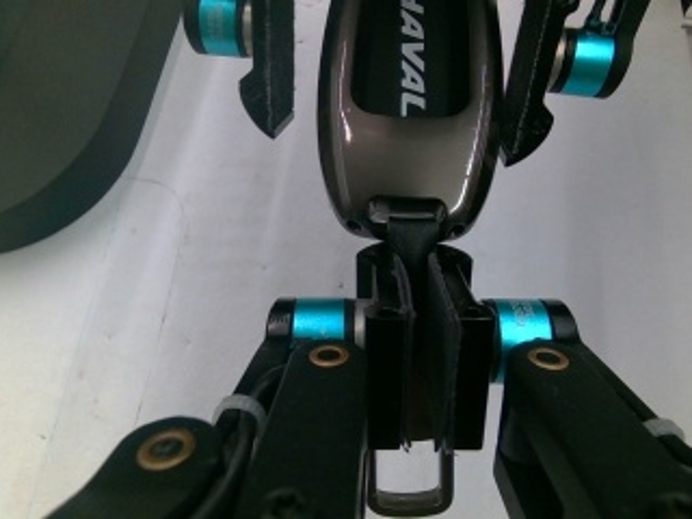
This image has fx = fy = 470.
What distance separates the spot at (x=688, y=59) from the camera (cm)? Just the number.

25.4

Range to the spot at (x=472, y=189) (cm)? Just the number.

9.4

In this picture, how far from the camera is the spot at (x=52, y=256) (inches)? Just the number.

9.2

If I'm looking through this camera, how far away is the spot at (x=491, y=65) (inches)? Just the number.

3.8

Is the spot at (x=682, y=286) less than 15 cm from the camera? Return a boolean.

False

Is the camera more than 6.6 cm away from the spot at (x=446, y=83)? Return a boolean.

True

